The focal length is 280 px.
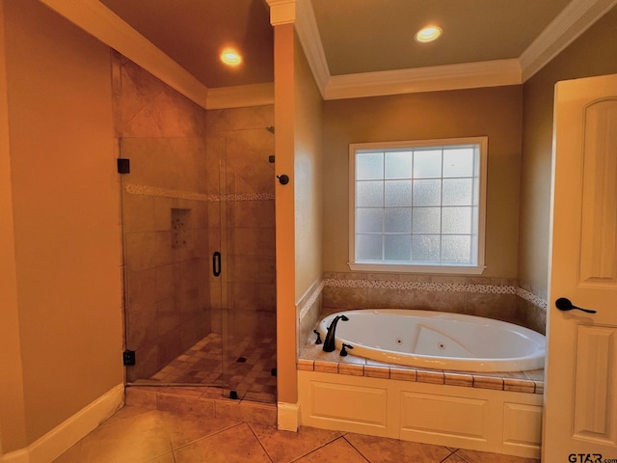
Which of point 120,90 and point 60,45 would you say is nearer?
point 60,45

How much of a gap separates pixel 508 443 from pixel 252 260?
6.97 feet

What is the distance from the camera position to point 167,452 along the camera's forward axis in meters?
1.60

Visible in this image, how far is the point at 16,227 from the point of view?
1.38 metres

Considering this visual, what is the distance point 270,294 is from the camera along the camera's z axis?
2545mm

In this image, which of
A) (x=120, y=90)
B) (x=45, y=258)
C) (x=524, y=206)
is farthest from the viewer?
(x=524, y=206)

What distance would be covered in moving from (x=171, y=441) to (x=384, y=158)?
2715 millimetres

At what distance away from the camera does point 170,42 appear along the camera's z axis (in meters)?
2.07

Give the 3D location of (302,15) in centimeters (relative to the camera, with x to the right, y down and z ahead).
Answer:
(-4, -131, 171)

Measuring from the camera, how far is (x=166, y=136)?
2469 mm

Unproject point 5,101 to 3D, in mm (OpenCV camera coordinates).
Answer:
(-1436, -614, 1325)

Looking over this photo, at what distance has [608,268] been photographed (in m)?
1.36

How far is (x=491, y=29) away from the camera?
1912 millimetres

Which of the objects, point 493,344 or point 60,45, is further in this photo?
point 493,344

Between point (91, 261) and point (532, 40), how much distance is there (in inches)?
133

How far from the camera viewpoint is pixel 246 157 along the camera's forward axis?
246cm

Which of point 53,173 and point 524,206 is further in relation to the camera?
point 524,206

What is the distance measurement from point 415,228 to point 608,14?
5.76 feet

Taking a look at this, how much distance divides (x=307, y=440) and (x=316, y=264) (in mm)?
1254

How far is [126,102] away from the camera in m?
2.04

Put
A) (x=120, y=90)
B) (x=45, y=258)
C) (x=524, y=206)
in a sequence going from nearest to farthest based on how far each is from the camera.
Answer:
1. (x=45, y=258)
2. (x=120, y=90)
3. (x=524, y=206)

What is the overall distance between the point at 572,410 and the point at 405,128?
2.22 m

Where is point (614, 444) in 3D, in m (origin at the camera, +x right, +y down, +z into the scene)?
(1.52, 1.06, 1.39)
